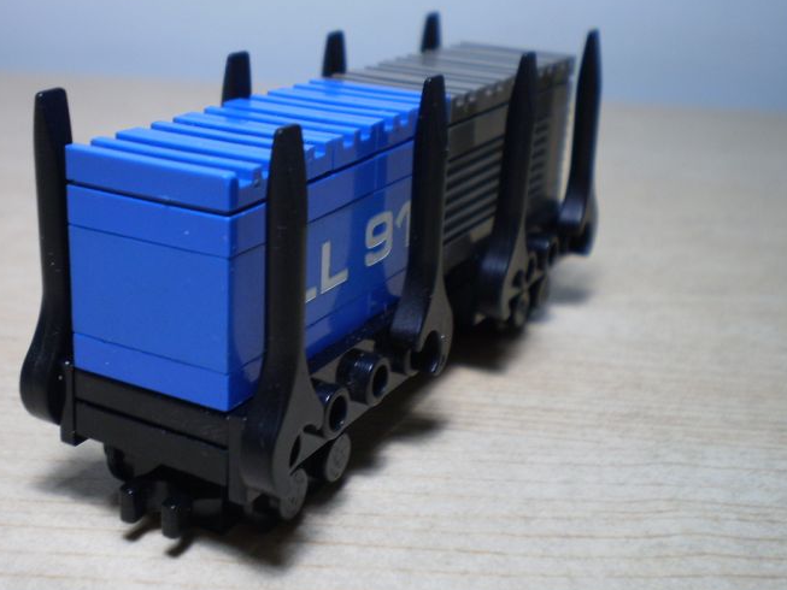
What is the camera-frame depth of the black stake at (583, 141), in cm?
15.1
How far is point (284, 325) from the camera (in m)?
0.089
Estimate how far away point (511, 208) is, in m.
0.129
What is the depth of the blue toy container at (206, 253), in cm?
10.9
